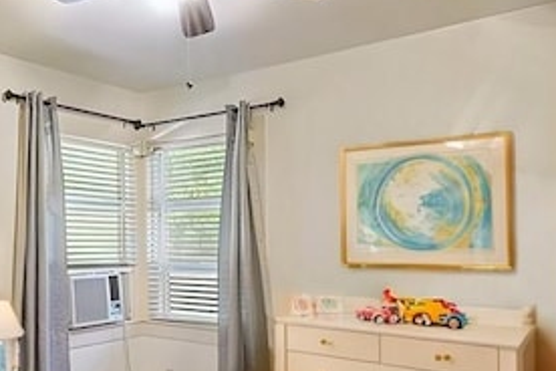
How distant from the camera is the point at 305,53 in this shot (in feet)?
12.7

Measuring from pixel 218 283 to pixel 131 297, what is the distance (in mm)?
879

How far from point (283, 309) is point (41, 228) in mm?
1710

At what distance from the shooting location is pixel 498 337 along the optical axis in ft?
9.50

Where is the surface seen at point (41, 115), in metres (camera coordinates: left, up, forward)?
(1.53, 0.45, 3.55)

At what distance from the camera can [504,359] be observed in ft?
9.06

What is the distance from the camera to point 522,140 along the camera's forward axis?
3351mm

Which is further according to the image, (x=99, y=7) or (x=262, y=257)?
(x=262, y=257)

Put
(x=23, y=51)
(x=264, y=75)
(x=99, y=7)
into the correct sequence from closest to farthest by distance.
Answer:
(x=99, y=7) → (x=23, y=51) → (x=264, y=75)

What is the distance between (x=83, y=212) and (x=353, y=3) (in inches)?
91.7

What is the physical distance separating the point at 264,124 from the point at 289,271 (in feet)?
3.40

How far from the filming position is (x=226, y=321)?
3863mm

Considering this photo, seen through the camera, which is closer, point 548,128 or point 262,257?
point 548,128

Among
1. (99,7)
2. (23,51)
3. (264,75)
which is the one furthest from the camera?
(264,75)

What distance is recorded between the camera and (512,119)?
11.1 ft

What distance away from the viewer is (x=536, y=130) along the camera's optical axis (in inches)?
131

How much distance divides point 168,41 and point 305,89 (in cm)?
100

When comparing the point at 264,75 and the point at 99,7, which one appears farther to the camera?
the point at 264,75

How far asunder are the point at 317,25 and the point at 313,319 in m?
1.66

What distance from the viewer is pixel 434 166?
11.6 ft

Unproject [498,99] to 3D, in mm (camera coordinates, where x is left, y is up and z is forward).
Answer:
(-1142, 438, 3438)

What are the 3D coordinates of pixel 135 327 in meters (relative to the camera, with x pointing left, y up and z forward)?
(1.15, -1.15, 4.43)

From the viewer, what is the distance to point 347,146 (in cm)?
383
